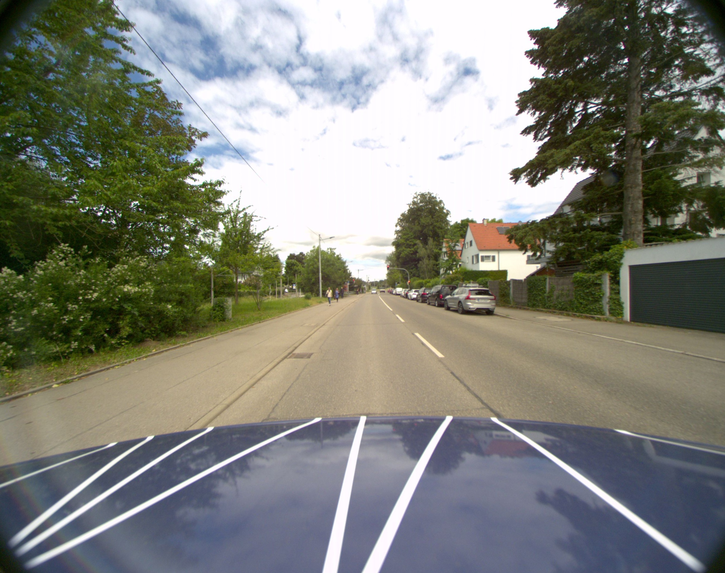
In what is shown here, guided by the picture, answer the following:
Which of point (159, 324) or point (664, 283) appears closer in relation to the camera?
point (159, 324)

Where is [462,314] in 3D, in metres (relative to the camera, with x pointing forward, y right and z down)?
(14.89, 5.77, 1.48)

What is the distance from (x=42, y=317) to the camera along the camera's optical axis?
4.75 m

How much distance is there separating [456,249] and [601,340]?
3768cm

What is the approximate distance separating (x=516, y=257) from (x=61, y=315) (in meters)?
43.5

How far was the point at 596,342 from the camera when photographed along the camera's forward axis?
8.29 m

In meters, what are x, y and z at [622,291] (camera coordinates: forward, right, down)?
(10.72, 10.90, 0.08)

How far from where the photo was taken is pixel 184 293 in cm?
812

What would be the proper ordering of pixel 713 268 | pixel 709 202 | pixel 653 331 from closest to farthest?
pixel 713 268 < pixel 653 331 < pixel 709 202

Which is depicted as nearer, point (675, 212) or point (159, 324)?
point (159, 324)

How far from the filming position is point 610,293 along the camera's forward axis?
427 inches

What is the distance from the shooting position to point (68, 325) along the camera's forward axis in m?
5.17

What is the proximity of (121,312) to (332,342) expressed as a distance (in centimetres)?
528

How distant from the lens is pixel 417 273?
202 feet

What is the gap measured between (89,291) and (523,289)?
2001cm

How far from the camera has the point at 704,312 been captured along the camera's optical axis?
8267mm

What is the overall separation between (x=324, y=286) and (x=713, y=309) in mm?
32868

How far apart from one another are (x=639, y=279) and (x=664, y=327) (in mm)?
2007

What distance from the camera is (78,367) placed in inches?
211

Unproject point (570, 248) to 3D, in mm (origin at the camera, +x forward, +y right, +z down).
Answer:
(14485, 11732, -2294)

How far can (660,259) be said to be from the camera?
9391 mm

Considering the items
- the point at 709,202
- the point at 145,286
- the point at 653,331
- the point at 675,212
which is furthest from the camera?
the point at 675,212

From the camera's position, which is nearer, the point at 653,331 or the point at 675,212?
the point at 653,331
